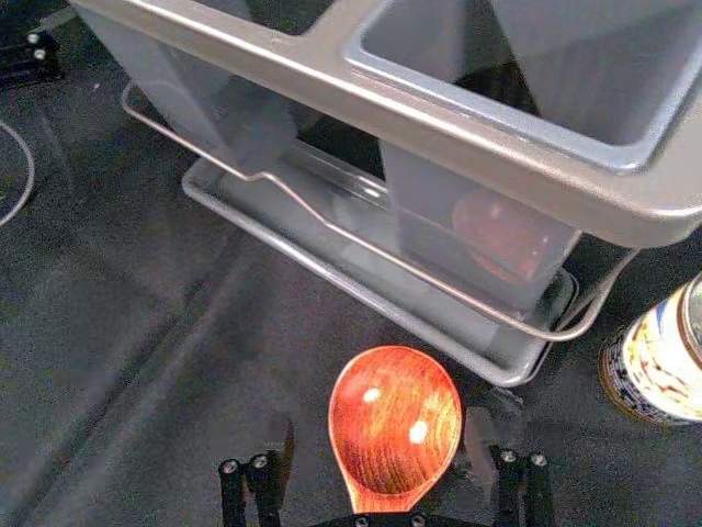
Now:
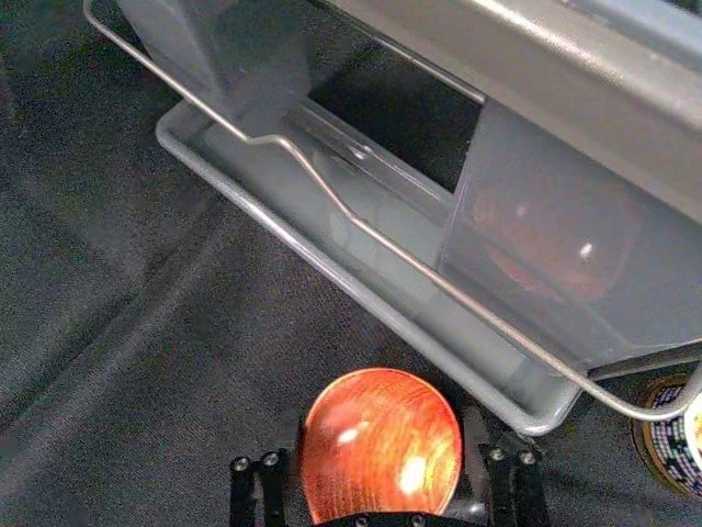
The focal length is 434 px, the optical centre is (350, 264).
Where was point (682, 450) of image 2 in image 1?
[626, 378]
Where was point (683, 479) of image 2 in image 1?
[635, 404]
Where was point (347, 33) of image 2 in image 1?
hidden
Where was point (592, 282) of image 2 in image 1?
[490, 240]
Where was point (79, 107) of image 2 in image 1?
[121, 174]
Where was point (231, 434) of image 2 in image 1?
[266, 419]
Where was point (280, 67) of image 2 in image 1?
[269, 121]
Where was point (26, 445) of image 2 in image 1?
[107, 445]
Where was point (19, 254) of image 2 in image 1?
[86, 296]
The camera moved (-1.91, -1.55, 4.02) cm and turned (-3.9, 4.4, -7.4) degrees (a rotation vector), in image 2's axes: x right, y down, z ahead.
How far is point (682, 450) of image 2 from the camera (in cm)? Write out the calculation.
Match in image 1: (626, 378)
Lens distortion: small
Without the rotation = (626, 378) rotated by (3.9, -4.4, 7.4) degrees = (563, 373)
Parallax in x = 563 − 682 = -119 px
Pixels from centre = 563 − 350 = 213 px
Depth = (focal length × move right − pixels from centre × move ahead) ÷ parallax = (434 × (-1.91) − 213 × 4.02) ÷ (-119) = (-828.94 − 856.26) ÷ (-119) = -1685.2 ÷ (-119) = 14.2 cm
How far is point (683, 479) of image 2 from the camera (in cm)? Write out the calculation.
Match in image 1: (635, 404)
Lens distortion: small
Without the rotation = (635, 404) rotated by (3.9, -4.4, 7.4) degrees = (567, 398)
Parallax in x = 567 − 683 = -116 px
Pixels from centre = 567 − 350 = 217 px
Depth = (focal length × move right − pixels from centre × move ahead) ÷ parallax = (434 × (-1.91) − 217 × 4.02) ÷ (-116) = (-828.94 − 872.34) ÷ (-116) = -1701.28 ÷ (-116) = 14.7 cm
